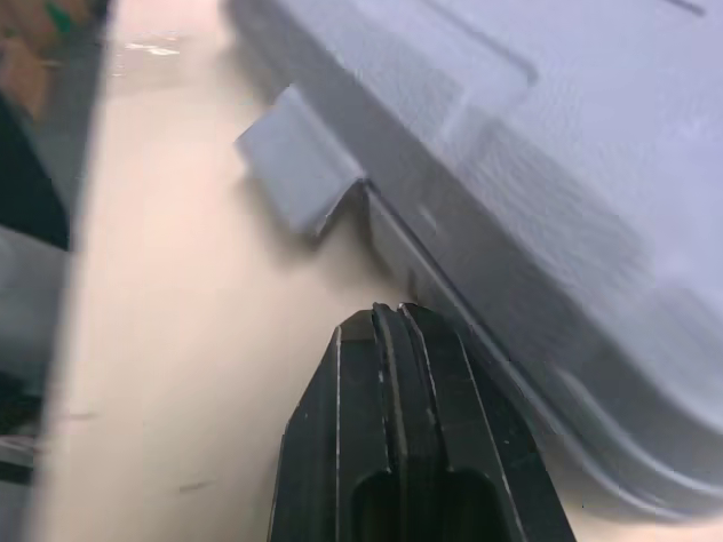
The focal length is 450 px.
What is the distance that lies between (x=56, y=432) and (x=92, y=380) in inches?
0.45

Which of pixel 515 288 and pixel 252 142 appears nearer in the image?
pixel 515 288

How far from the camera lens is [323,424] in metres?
0.061

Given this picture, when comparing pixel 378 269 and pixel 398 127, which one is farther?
pixel 378 269

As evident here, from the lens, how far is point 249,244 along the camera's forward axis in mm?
115

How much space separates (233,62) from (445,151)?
5.16 inches

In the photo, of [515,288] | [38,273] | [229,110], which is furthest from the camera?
[38,273]

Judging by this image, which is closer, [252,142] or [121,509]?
[121,509]

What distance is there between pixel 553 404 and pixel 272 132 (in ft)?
0.259

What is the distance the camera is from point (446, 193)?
7.6 centimetres

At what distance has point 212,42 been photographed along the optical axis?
0.184 m

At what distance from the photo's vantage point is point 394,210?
89 millimetres

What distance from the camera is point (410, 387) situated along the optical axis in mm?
64

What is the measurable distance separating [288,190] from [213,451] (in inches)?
2.14

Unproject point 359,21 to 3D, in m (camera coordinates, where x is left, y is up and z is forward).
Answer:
(0.000, 0.056, 0.100)

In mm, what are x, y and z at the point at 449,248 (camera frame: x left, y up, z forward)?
(-15, 4, 78)

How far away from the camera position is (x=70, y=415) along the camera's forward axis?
8.9cm

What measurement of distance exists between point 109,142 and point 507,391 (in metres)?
0.141

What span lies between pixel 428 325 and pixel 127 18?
0.210 metres

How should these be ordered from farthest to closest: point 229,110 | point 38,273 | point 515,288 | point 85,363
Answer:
point 38,273, point 229,110, point 85,363, point 515,288

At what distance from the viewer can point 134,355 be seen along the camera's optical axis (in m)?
0.097

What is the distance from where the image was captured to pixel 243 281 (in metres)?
0.108

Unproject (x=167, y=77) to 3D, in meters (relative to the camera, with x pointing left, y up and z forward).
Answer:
(0.073, 0.073, 0.169)
